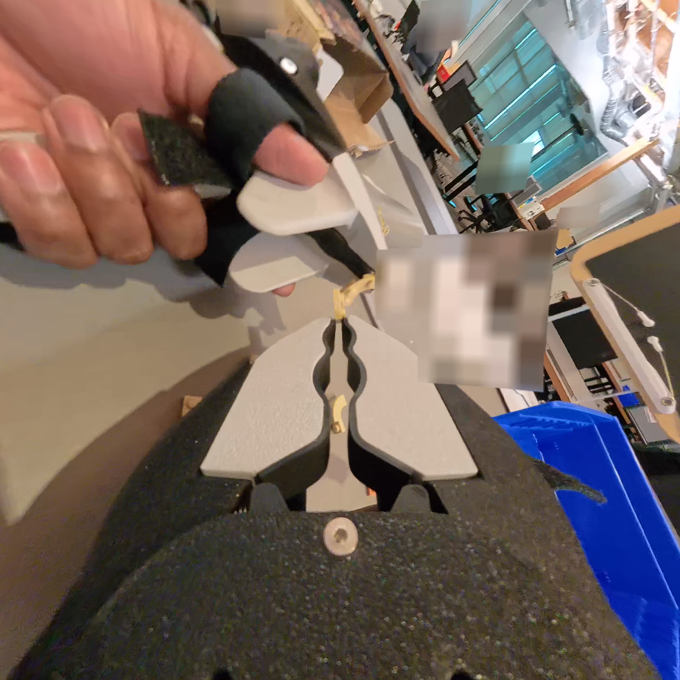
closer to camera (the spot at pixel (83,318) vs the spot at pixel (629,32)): The spot at pixel (83,318)
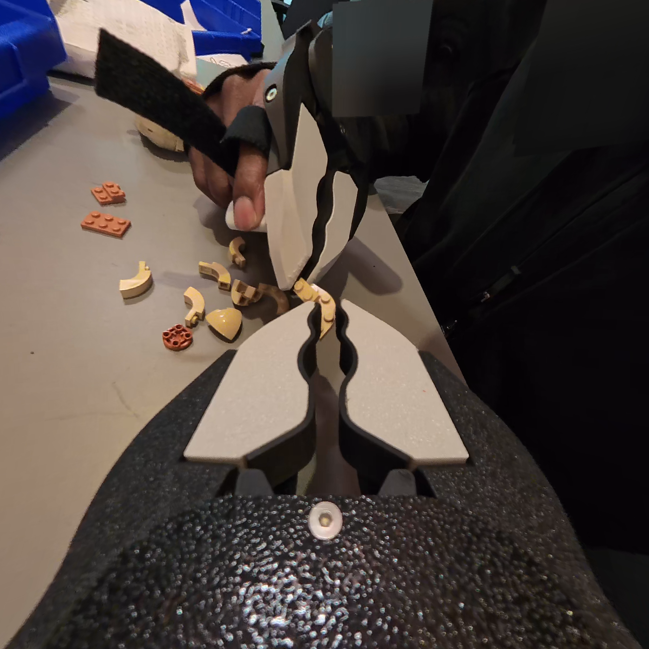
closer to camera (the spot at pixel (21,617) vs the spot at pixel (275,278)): The spot at pixel (21,617)
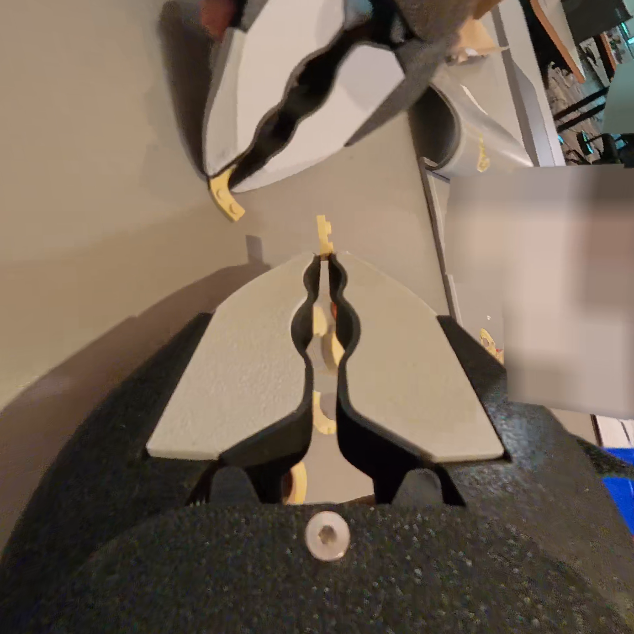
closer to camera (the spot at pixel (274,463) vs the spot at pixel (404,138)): The spot at pixel (274,463)
